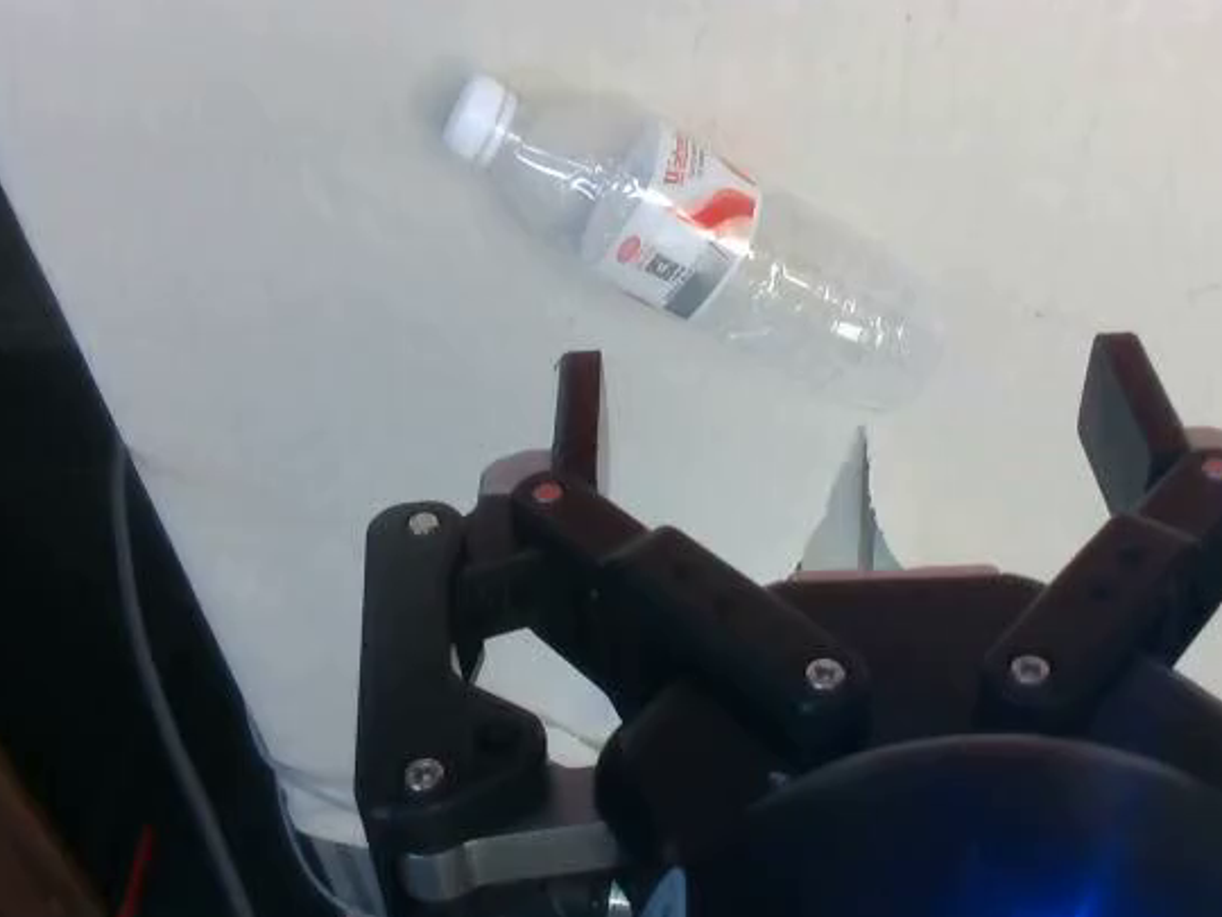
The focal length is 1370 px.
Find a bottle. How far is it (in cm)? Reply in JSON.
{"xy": [614, 184], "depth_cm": 54.6}
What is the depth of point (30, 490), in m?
1.35
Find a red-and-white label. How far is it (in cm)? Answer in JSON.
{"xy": [684, 241], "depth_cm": 54.6}
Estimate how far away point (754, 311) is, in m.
0.57
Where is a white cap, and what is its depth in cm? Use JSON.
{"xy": [478, 125], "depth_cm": 57.6}
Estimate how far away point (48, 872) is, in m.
1.05
